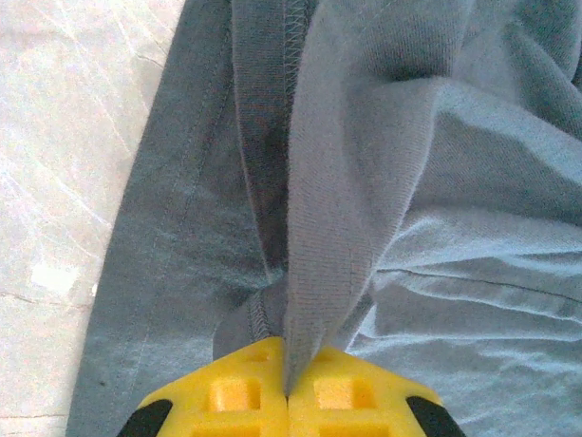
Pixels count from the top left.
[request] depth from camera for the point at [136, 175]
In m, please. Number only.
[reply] 0.123
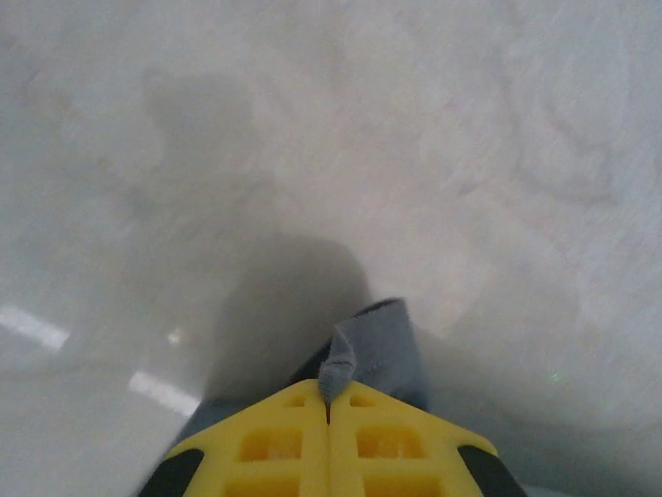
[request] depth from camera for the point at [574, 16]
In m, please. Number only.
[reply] 0.157
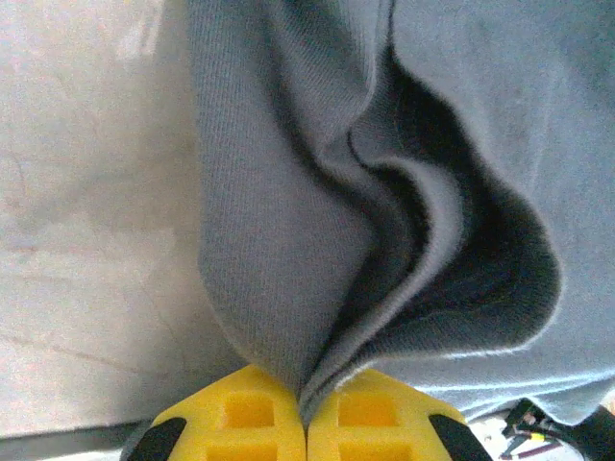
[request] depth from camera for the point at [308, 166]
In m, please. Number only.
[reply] 0.091
